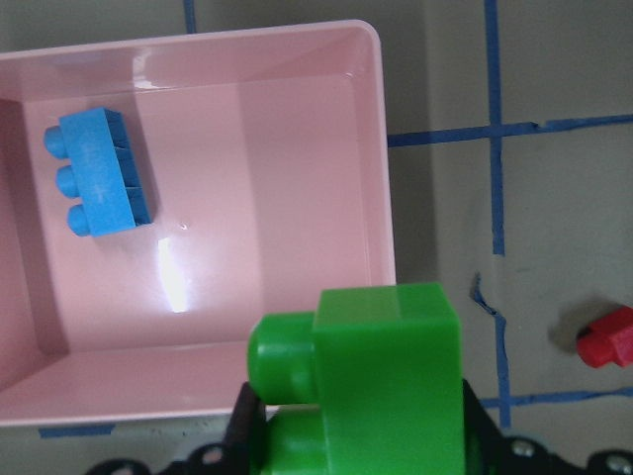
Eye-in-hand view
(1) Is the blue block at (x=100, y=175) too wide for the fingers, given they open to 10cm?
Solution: No.
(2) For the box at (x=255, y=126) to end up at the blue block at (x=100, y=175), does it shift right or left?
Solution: Left.
